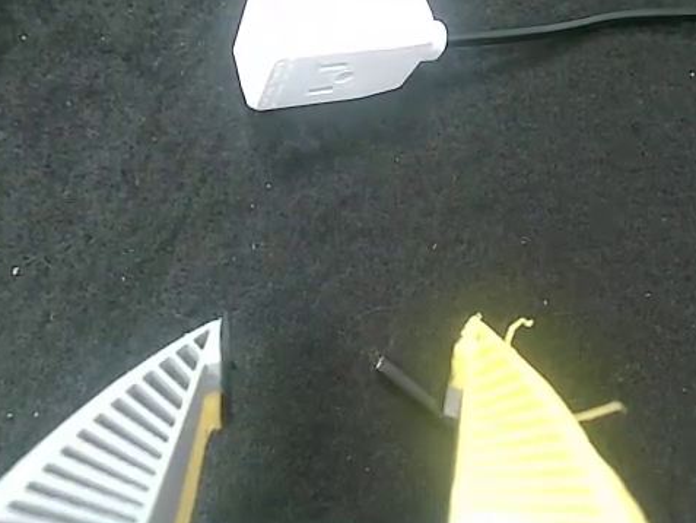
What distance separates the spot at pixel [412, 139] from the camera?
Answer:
0.205 meters
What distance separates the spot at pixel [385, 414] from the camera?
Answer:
0.178 meters
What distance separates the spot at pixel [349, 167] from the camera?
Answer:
0.196 meters
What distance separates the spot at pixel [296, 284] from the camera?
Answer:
0.182 meters
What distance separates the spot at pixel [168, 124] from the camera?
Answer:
0.186 meters
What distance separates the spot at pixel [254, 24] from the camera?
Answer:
0.170 meters
